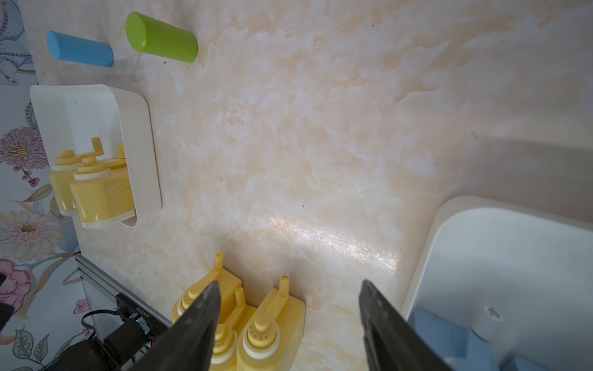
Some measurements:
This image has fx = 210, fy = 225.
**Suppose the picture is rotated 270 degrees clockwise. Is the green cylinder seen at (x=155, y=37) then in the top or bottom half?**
Bottom.

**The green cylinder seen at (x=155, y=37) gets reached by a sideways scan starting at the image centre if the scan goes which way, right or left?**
Left.

